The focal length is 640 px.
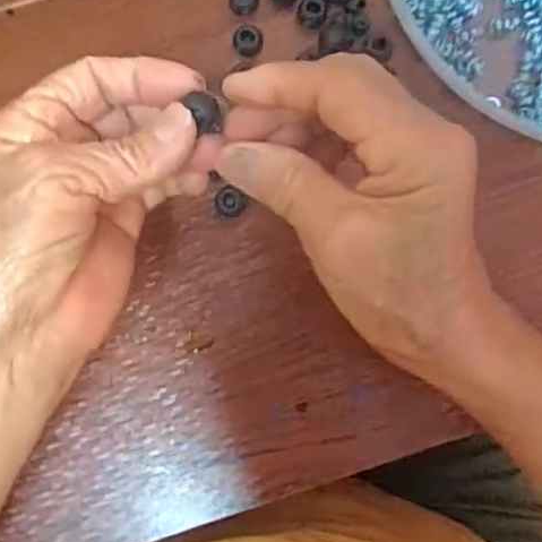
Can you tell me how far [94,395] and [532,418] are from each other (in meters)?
0.20

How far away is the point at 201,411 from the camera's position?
328 millimetres

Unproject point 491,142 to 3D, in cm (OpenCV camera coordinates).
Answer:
(11.1, -6.6, 32.8)

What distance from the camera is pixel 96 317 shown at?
9.12 inches

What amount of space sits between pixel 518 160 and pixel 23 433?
0.26 m

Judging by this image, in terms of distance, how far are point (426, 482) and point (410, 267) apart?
1.104 feet

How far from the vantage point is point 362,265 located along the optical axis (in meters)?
0.21

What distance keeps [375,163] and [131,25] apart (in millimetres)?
208

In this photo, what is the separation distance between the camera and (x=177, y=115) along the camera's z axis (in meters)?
0.23

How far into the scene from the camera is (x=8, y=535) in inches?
12.31

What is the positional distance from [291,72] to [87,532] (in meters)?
0.24

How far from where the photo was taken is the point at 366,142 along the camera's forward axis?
20.1cm

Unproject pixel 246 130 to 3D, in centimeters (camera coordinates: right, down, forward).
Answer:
(-1.0, -5.5, 24.6)

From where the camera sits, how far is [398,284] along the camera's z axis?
0.21m

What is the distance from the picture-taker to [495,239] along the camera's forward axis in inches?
13.00

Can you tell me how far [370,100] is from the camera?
0.670 feet

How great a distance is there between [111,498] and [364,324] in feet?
0.57

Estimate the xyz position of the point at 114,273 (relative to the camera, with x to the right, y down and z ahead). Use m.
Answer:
(-0.059, 0.000, 0.240)
